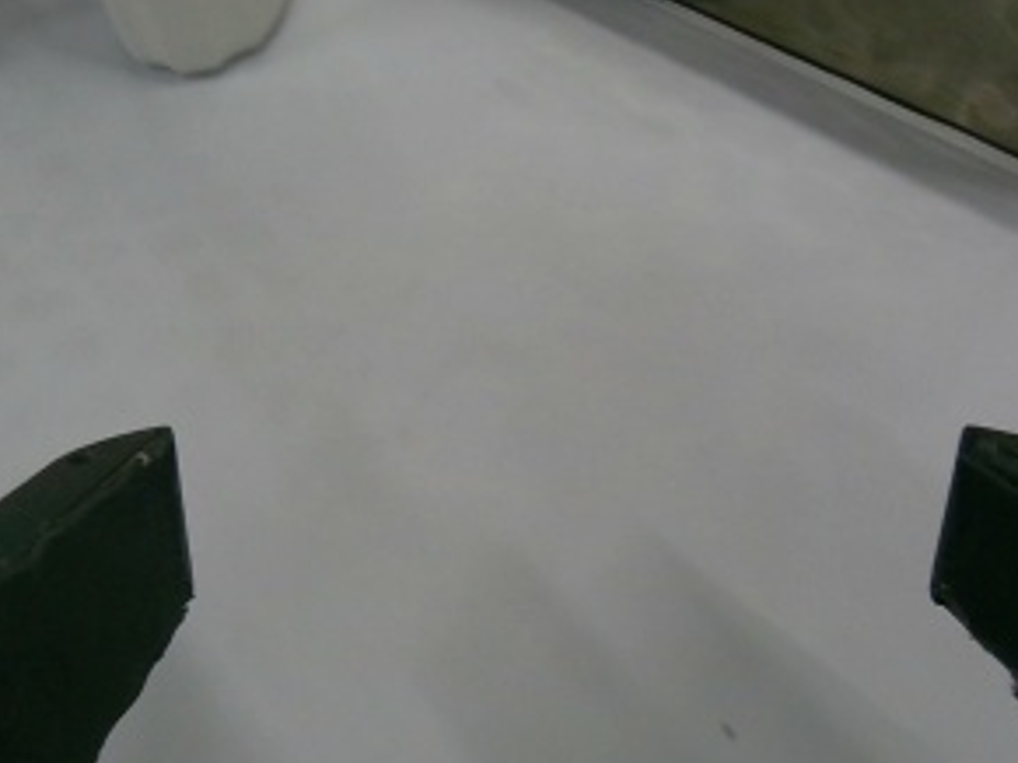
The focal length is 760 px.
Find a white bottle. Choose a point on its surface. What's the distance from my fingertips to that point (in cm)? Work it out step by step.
Where the fingertips would meet: pixel (552, 449), depth ~ 11.2 cm
White bottle: pixel (187, 29), depth ~ 22.2 cm
Ahead = object depth - fingertip depth = 22.2 - 11.2 = 11.0 cm
Right of the fingertips ~ -9.8 cm
Down from the fingertips ~ -11.7 cm
Total distance = sqrt(ahead**2 + right**2 + down**2) = sqrt(11.0**2 + (-9.8)**2 + (-11.7)**2) = 18.8 cm
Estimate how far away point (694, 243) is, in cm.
17.6
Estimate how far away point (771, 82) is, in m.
0.21
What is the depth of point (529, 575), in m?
0.14
